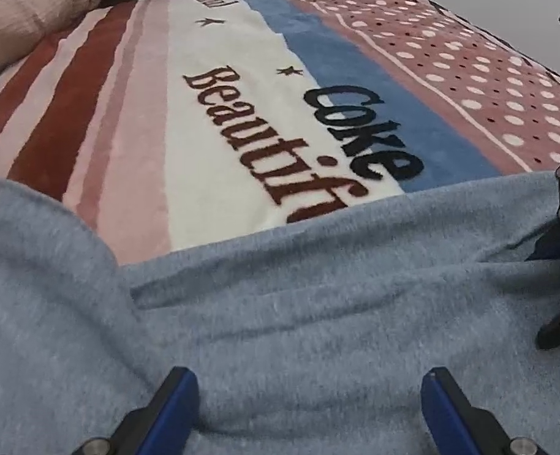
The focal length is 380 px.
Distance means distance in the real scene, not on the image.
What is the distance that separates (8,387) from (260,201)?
160 mm

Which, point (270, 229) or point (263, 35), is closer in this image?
point (270, 229)

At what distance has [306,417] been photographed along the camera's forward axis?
0.407 ft

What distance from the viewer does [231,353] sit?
143 mm

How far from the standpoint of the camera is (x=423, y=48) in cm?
40.5

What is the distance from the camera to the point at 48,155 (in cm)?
27.3

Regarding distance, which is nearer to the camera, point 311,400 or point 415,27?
point 311,400

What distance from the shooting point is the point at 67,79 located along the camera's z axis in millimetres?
399

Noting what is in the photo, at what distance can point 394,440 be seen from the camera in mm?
115

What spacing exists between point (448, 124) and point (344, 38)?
217 millimetres

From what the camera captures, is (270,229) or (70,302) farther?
(270,229)

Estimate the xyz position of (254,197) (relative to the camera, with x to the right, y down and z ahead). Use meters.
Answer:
(-0.015, -0.018, 0.218)

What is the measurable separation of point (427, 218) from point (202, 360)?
0.438 ft

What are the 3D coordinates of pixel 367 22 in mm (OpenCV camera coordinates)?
(118, -301, 476)

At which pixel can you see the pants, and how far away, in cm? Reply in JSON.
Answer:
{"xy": [541, 297], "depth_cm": 15.4}

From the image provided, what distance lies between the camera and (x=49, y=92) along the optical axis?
380 millimetres

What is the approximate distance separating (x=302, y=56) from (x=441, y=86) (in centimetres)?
14.6

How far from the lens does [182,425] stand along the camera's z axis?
0.303ft
